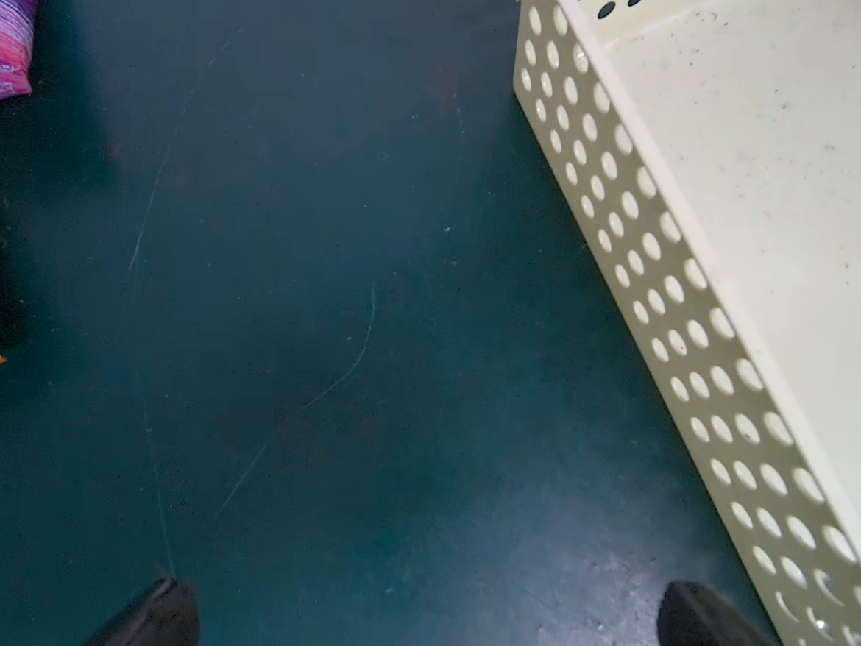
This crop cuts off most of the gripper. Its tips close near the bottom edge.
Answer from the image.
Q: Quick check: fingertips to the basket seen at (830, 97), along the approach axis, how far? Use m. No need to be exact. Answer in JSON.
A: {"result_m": 0.18}
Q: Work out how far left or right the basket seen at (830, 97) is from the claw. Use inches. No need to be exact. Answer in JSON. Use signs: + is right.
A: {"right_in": 7}
